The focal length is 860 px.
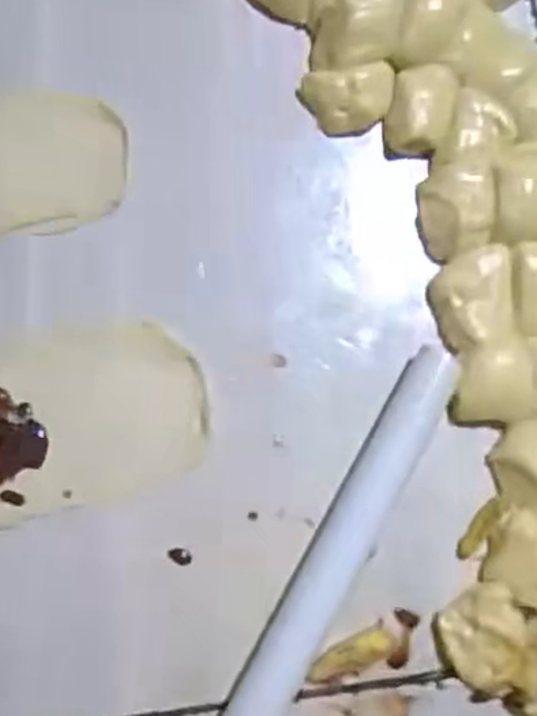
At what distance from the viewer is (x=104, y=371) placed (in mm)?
458

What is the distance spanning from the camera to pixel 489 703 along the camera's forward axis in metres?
0.45

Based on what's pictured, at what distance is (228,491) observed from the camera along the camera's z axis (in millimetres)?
456

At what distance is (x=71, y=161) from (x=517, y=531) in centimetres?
31.0

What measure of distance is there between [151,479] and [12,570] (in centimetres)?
8.5

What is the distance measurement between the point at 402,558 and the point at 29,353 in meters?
0.22

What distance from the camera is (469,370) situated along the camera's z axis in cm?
46.6

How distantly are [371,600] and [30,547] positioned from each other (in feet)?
0.58

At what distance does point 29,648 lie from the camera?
437 mm

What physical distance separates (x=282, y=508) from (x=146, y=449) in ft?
0.26

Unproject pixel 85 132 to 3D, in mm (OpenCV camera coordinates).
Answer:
(-103, -127, 470)

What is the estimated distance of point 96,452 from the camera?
0.45m

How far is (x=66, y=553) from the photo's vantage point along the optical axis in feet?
1.46

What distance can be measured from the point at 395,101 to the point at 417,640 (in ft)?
0.95

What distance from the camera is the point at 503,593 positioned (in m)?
0.44

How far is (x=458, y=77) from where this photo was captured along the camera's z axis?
1.584 ft

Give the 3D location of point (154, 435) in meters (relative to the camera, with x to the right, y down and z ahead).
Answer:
(-0.061, 0.041, 0.456)

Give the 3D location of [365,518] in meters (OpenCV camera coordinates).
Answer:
(0.050, 0.083, 0.456)
